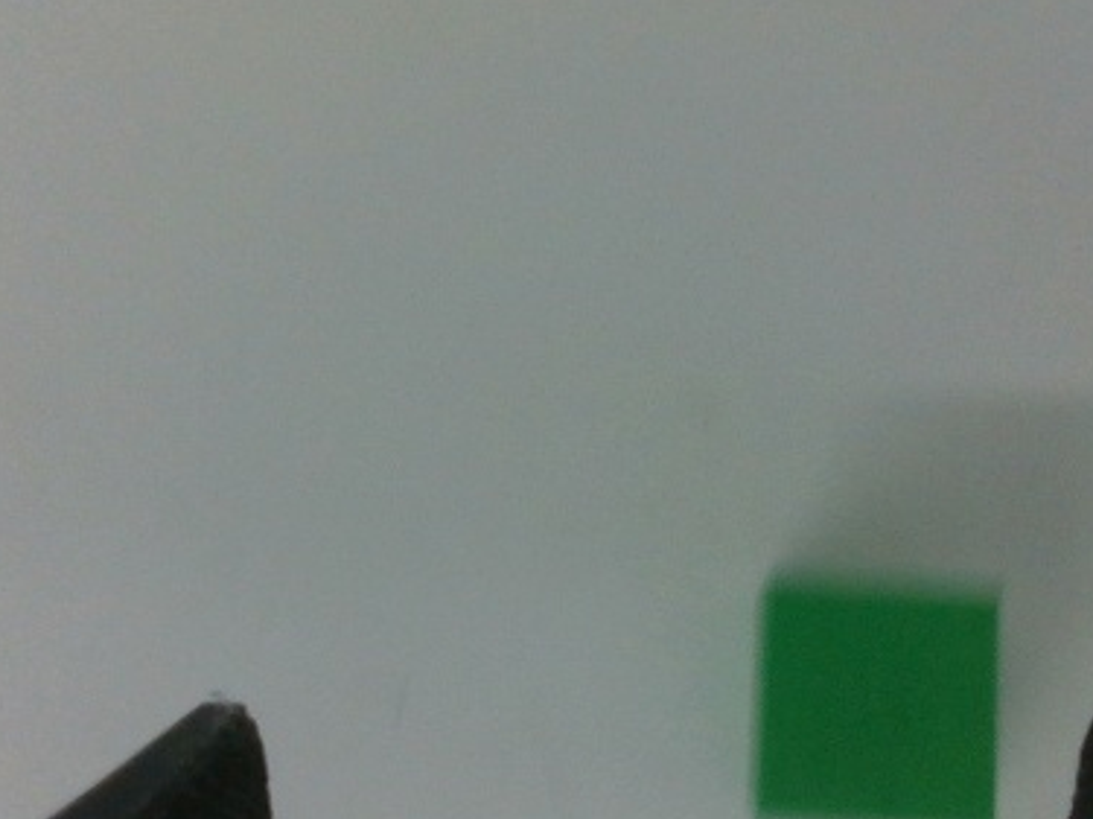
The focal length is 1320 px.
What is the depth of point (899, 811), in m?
0.27
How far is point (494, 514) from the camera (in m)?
0.34
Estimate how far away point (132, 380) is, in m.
0.35
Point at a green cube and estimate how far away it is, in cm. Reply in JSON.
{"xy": [878, 703], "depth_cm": 27.6}
